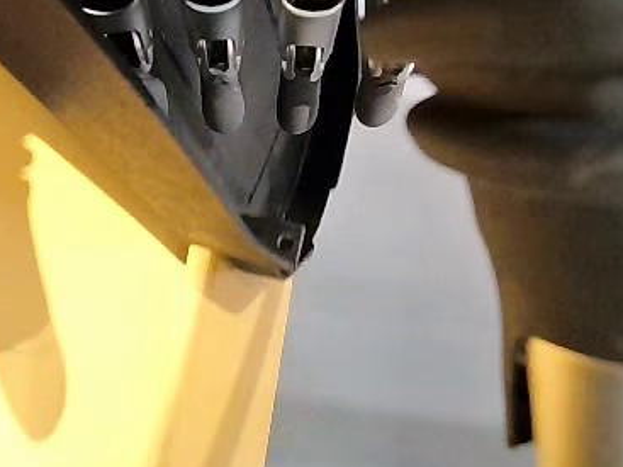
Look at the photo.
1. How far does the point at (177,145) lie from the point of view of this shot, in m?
approximately 0.131m
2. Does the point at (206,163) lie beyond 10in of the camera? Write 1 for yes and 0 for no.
0
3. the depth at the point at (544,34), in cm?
approximately 4.2cm
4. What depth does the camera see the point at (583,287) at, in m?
approximately 0.051m
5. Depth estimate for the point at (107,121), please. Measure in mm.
approximately 120mm
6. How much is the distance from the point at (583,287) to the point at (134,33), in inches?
approximately 4.7in
